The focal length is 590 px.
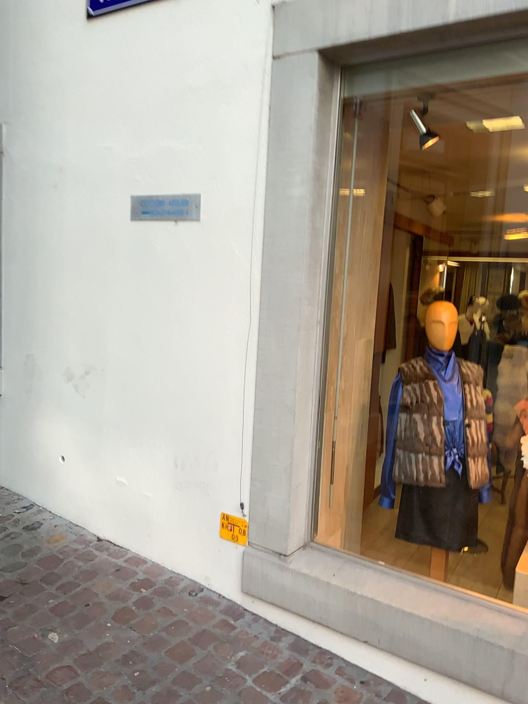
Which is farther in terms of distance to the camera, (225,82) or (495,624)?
(225,82)

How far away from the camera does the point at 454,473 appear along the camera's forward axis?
102 inches

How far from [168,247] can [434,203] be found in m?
2.47

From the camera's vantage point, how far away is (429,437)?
2572 millimetres

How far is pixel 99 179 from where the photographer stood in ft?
8.98

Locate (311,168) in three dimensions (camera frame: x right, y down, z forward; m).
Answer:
(0.17, -0.67, 2.15)

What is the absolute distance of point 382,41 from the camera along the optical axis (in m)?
1.96

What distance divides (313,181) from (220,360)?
809 millimetres

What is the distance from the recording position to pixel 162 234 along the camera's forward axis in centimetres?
255

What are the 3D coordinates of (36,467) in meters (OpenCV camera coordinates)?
(-1.23, 0.63, 3.13)

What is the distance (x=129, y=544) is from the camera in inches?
109

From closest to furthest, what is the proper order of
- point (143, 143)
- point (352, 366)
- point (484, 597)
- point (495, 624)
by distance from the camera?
1. point (495, 624)
2. point (484, 597)
3. point (143, 143)
4. point (352, 366)

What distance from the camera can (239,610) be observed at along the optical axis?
2.38 metres

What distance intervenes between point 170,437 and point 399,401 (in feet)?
3.43

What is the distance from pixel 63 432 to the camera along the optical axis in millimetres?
3000

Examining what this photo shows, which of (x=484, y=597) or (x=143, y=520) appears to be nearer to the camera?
(x=484, y=597)

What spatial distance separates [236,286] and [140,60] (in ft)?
3.62

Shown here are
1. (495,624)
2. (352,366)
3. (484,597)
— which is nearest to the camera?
(495,624)

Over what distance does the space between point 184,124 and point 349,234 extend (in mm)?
840

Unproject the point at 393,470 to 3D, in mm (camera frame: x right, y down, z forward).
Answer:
(582, 547, 2658)

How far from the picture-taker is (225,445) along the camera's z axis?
245 centimetres

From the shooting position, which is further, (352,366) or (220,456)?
(352,366)

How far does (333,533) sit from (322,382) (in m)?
0.68
